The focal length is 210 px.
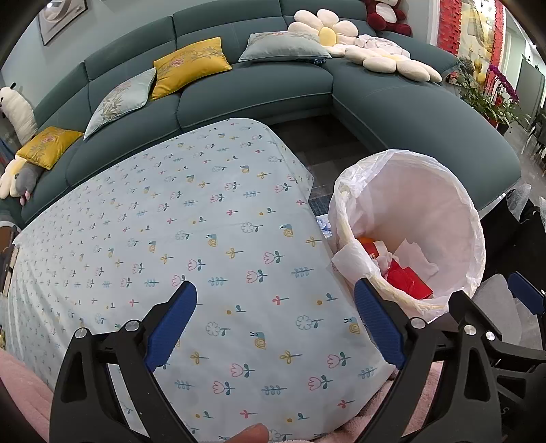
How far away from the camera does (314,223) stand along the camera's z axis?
264 millimetres

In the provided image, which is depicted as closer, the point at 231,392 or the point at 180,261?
the point at 231,392

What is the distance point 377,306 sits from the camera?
81mm

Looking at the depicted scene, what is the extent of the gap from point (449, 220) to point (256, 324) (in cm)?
35.0

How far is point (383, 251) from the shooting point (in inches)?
13.84

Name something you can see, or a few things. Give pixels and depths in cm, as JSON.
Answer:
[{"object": "flower-print cloth", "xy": [205, 239], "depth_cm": 26.6}]

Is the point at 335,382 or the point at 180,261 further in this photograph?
the point at 180,261

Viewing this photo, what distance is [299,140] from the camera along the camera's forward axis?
3.542ft

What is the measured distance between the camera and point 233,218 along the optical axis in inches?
11.04

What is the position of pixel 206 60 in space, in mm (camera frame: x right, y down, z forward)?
(-321, -774, 751)

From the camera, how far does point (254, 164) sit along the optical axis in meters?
0.338

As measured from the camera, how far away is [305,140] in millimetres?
1075

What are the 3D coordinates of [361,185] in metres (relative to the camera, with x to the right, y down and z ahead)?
(0.119, -0.050, 0.267)

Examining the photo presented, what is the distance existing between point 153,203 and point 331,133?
1051 mm

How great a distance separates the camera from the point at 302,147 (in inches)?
41.16

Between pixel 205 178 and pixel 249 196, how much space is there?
91 mm

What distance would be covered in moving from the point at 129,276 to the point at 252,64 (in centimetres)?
100.6

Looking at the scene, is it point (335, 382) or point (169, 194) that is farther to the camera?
point (169, 194)
